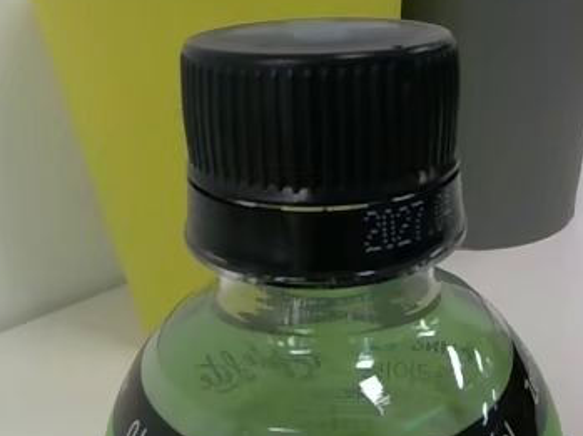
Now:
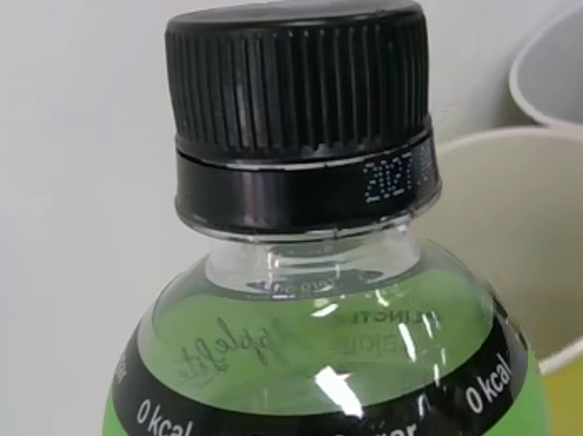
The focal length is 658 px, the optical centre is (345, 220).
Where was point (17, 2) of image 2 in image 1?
out of view
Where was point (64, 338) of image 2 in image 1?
out of view
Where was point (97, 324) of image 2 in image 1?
out of view
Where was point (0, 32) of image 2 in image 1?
out of view
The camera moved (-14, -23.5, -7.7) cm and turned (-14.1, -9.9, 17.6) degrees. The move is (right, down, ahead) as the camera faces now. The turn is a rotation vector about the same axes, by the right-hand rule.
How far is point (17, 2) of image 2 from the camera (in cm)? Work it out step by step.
In image 1: out of view, so can't triangulate
Depth by eye ≈ 30.2 cm
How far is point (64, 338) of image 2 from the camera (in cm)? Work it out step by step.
In image 1: out of view, so can't triangulate
Depth by eye ≈ 35.3 cm
